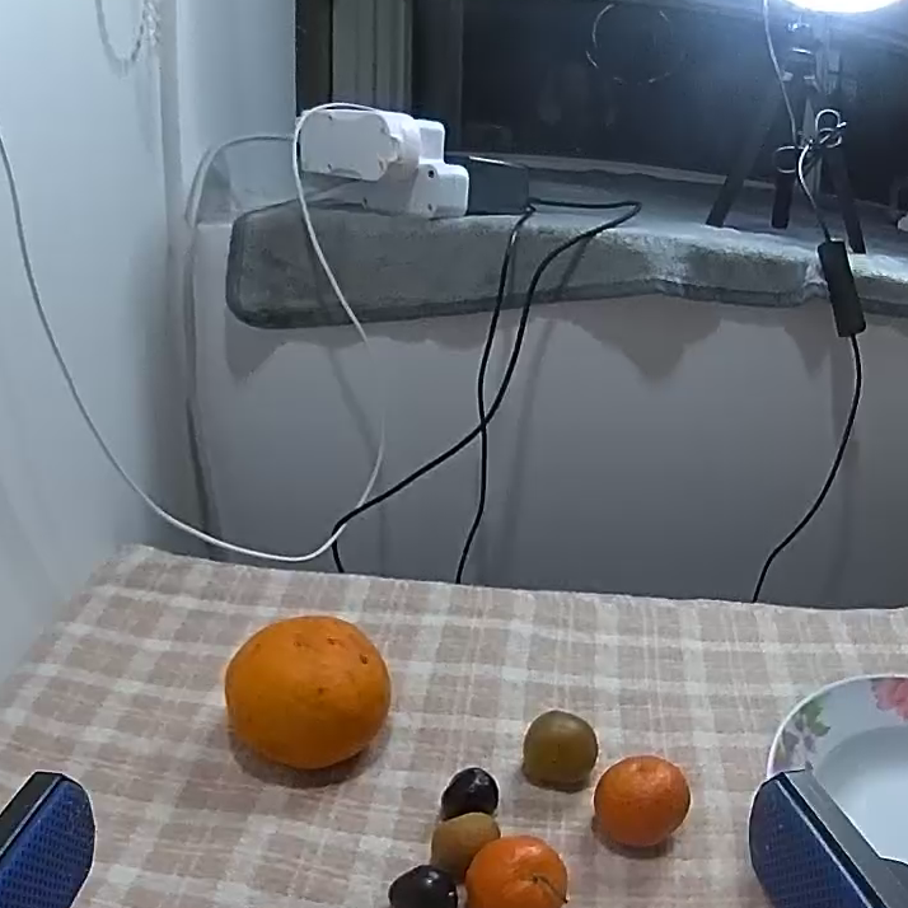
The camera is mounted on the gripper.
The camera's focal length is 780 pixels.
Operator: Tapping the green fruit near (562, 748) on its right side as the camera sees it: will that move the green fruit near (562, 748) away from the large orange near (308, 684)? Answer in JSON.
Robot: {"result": "no"}
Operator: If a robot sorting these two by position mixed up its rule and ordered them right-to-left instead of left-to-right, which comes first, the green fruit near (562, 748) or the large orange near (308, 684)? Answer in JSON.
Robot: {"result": "the green fruit"}
